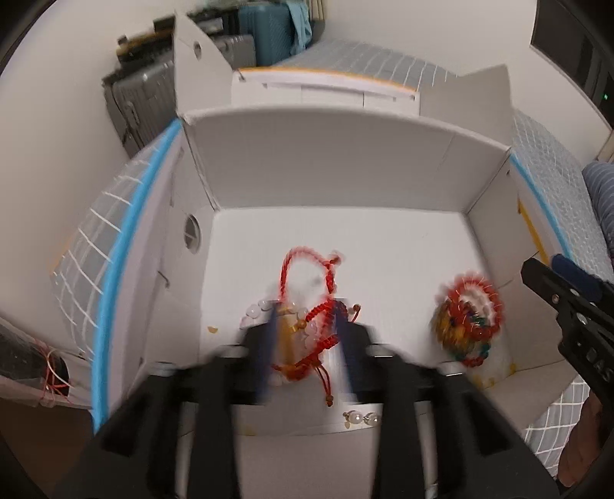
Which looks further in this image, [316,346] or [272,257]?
[272,257]

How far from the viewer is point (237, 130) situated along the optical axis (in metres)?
0.163

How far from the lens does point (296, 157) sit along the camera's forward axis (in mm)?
194

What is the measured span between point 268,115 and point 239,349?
15.8 centimetres

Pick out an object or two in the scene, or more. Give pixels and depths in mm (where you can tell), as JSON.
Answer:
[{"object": "red braided cord bracelet", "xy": [307, 269]}, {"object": "open white cardboard box", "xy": [345, 161], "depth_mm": 201}]

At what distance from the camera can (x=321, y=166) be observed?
0.669 feet

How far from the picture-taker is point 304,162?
19.9cm

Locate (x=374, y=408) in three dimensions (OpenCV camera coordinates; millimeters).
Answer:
(57, 129, 159)

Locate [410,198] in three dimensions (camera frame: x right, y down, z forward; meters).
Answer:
(0.120, -0.062, 0.247)

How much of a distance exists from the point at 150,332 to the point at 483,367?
288 mm

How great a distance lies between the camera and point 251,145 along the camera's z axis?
0.584 feet

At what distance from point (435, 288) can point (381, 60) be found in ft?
3.038

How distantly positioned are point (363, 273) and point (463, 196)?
16.9cm

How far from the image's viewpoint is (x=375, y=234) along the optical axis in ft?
0.797

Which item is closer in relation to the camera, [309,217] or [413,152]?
[413,152]

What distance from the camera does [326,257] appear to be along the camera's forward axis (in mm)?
226

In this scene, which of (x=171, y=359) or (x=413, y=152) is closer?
(x=171, y=359)

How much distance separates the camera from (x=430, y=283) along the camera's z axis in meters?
0.217
